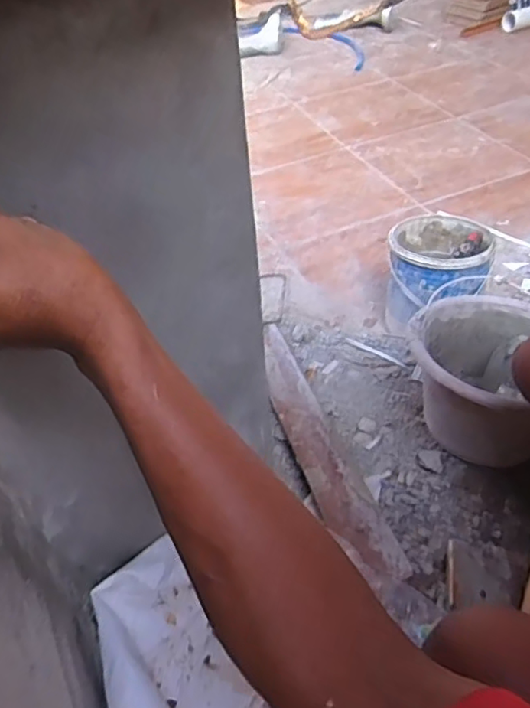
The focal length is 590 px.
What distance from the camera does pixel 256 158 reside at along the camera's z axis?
5.375ft

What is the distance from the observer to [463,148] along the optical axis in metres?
1.58

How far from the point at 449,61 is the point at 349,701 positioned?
2.19 m

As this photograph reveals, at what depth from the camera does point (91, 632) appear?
642 mm

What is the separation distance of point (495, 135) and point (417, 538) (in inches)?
50.87

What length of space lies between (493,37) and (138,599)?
224.9cm

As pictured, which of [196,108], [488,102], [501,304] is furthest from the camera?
[488,102]

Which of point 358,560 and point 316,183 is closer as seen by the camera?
point 358,560

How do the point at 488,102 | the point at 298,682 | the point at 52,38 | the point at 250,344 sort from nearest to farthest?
the point at 298,682 < the point at 52,38 < the point at 250,344 < the point at 488,102

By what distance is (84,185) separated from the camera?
392mm

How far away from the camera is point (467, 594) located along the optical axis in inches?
26.10

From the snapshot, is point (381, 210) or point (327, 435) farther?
point (381, 210)

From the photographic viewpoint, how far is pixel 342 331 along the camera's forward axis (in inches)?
44.37

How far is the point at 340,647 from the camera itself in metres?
0.27

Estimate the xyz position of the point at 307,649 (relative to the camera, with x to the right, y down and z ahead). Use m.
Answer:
(0.019, 0.132, 0.269)

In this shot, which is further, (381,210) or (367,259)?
(381,210)

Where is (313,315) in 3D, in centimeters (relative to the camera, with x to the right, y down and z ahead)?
(9.8, -7.9, 118.5)

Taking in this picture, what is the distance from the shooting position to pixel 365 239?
1.33 meters

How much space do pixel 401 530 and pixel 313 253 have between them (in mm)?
736

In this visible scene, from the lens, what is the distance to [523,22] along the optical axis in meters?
2.10

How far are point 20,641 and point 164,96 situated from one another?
38.0 centimetres

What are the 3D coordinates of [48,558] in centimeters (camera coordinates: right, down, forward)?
(-21.9, 20.6, 60.8)

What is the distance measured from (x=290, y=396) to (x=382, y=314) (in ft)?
1.03
